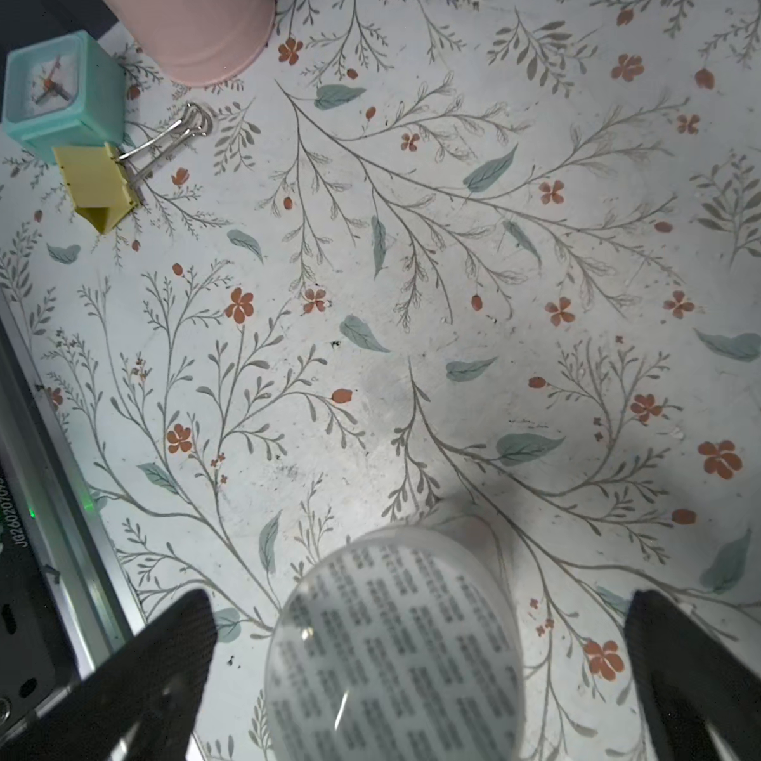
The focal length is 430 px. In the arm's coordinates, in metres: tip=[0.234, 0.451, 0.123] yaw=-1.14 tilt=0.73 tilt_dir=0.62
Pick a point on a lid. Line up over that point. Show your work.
Lid: at (392, 672)
Where the gripper would land: (429, 617)
Gap right in the picture ≈ -0.006 m
Gap up in the picture ≈ -0.008 m
Picture right, in the arm's axes = (cos(yaw), sin(yaw)) = (cos(-1.14), sin(-1.14)) = (0.418, -0.909)
Picture up, in the arm's axes = (-sin(yaw), cos(yaw)) = (0.909, 0.418)
Move = gap right * picture right + gap up * picture up = -0.006 * (0.418, -0.909) + (-0.008) * (0.909, 0.418) = (-0.010, 0.002) m
New position = tip + move = (0.234, 0.451) + (-0.010, 0.002) = (0.224, 0.453) m
Distance to move = sqrt((-0.010)^2 + 0.002^2) = 0.010 m
Lined up to begin with (within 0.02 m)? 0.010 < 0.02, so yes
